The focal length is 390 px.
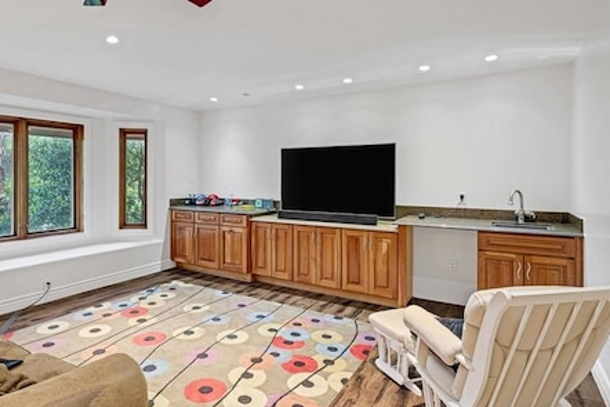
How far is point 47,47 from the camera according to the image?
2866 mm

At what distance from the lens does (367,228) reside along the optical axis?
4.32 meters

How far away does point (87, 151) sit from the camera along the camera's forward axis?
16.3 ft

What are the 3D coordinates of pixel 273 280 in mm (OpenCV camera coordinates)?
(-432, 991, 5043)

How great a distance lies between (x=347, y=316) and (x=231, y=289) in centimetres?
155

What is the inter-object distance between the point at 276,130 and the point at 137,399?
449 centimetres

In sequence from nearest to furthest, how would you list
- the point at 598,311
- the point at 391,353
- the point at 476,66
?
the point at 598,311, the point at 391,353, the point at 476,66

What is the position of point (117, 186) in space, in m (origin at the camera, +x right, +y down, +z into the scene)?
(-2.71, -0.24, 5.27)

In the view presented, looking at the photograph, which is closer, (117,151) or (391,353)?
(391,353)

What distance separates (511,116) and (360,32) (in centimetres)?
217

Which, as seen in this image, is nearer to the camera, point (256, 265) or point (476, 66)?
point (476, 66)

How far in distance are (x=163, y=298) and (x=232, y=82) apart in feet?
8.47

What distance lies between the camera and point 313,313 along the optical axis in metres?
4.07

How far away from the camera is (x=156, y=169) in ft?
17.8

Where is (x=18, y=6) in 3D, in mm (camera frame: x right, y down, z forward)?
(-1794, -1236, 2155)

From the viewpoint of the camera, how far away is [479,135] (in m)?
4.34

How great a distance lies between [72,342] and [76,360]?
37 centimetres

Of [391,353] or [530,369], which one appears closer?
[530,369]

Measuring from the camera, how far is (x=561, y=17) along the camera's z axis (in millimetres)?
2720

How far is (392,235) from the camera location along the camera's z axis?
419 cm

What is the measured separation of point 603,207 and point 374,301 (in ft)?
7.49

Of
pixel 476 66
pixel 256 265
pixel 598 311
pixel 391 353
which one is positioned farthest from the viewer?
pixel 256 265

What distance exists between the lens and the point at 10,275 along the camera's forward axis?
3.69m
